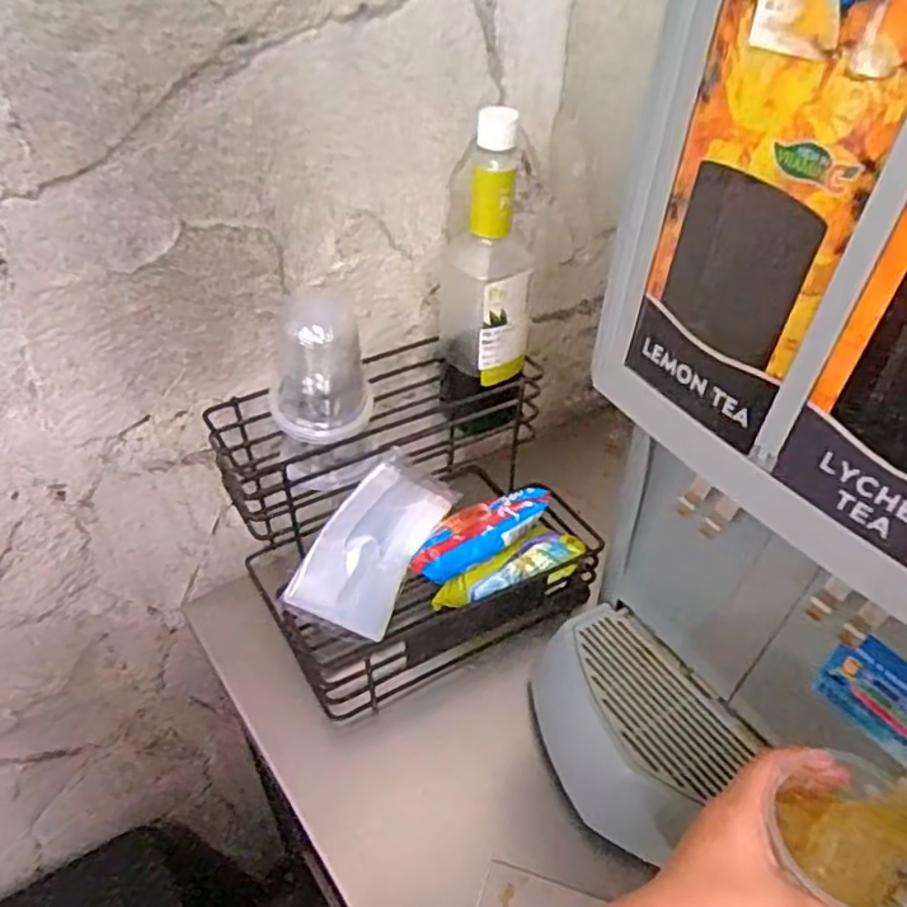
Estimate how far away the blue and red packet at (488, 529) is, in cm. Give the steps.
Endpoints: (411, 569), (549, 492)
Actual size ≈ 14.9 cm
Apparent size = √((549 - 411)² + (569 - 492)²) = 158 px
Focal length ≈ 740 px
Distance = focal length · actual size / apparent size = 740 · 14.9 / 158 = 69.8 cm
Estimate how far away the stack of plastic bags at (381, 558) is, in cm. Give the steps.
Endpoints: (406, 457), (317, 621)
Actual size ≈ 17.2 cm
Apparent size = √((406 - 317)² + (621 - 457)²) = 187 px
Distance = focal length · actual size / apparent size = 740 · 17.2 / 187 = 68.1 cm
